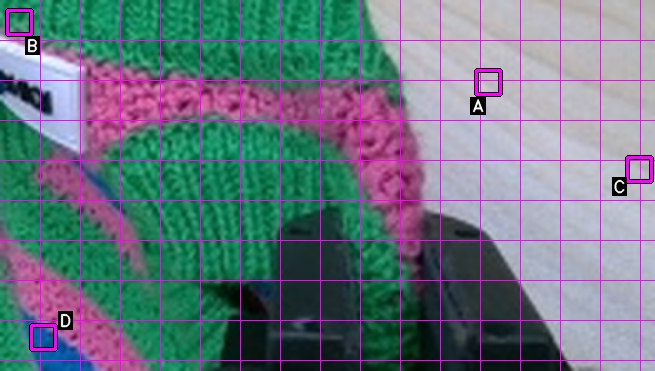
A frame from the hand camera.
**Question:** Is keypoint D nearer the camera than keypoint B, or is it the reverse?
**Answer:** keypoint B

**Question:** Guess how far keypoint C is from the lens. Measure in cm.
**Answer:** 17.5

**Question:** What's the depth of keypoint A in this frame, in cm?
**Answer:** 19.7

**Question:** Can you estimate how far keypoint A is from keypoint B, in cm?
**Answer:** 11.9

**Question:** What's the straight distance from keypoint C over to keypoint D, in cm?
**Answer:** 14.3

